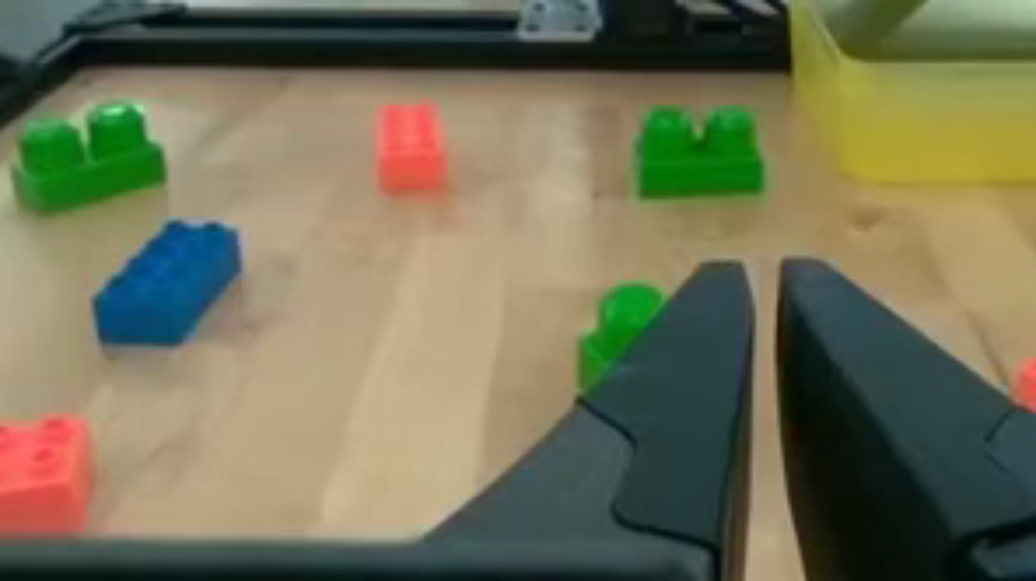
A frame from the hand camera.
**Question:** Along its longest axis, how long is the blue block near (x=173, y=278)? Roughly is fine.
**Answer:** approximately 64 mm

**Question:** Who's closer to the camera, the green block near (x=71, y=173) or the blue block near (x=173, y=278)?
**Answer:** the blue block

